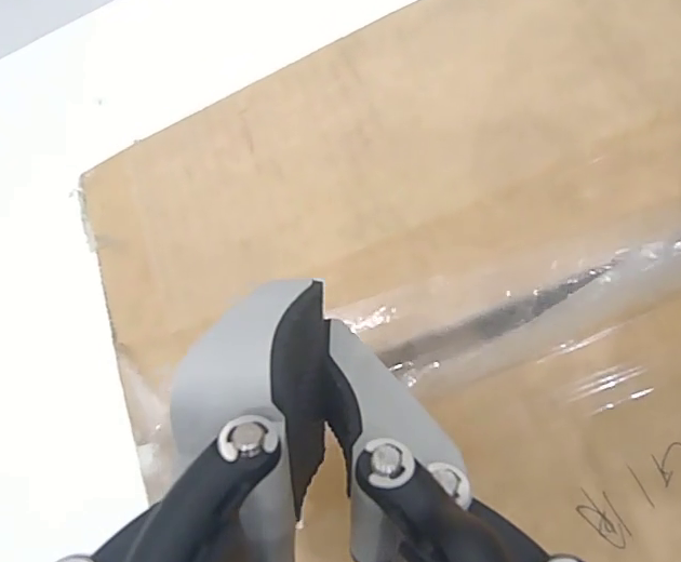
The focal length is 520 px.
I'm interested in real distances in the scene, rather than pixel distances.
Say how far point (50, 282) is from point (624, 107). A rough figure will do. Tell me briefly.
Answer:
They're about 398 millimetres apart.
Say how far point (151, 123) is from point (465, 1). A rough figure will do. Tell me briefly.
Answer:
They're about 294 millimetres apart.
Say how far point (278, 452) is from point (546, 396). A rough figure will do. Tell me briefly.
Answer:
They're about 101 millimetres apart.
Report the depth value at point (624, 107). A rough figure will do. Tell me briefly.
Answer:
The depth is 169 millimetres.
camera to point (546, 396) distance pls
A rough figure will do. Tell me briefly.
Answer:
Depth: 154 millimetres.
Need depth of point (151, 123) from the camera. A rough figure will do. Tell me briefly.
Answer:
Estimated at 413 millimetres.
